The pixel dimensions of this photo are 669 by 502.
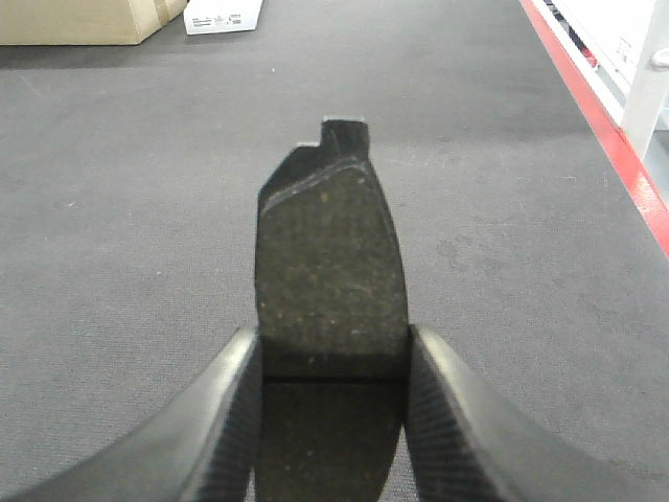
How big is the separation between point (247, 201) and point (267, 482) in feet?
1.46

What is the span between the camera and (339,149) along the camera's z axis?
117mm

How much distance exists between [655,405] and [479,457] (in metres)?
0.34

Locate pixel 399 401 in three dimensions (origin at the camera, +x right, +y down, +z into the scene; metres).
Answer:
(0.016, 0.042, 0.130)

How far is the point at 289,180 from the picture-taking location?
12.2 cm

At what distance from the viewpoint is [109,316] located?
0.44 meters

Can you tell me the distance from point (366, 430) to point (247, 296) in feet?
1.07

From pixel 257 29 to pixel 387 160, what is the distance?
0.56 meters

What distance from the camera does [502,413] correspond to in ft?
0.28

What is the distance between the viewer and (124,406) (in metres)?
0.37

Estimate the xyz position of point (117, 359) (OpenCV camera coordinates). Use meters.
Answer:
(-0.169, 0.097, 0.403)

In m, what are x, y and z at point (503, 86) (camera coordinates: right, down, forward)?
(0.240, -0.212, 0.739)

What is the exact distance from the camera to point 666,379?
1.161 ft

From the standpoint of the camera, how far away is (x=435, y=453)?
0.09 meters

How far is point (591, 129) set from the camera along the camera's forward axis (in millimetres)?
628

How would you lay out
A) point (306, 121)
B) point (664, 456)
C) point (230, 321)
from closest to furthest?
point (664, 456) → point (230, 321) → point (306, 121)

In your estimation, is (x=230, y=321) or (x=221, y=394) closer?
(x=221, y=394)

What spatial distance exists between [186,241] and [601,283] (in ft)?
1.24

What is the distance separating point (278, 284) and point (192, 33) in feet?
3.31

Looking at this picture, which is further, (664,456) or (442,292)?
(442,292)

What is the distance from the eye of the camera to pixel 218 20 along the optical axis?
3.288ft

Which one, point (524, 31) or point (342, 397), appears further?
point (524, 31)

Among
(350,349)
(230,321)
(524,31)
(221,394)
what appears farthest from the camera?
(524,31)
